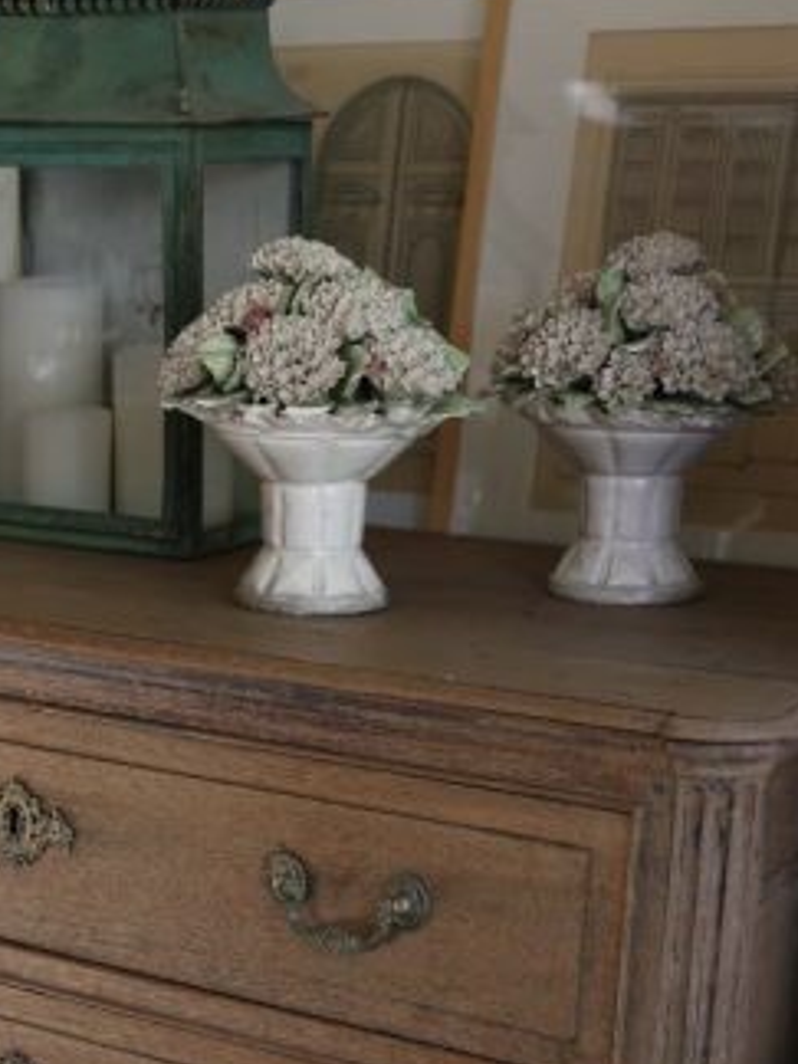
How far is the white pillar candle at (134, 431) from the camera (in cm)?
192.0
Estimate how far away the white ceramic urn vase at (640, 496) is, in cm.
171.2
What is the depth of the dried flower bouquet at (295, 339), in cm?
161.0
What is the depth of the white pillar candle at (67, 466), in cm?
195.9
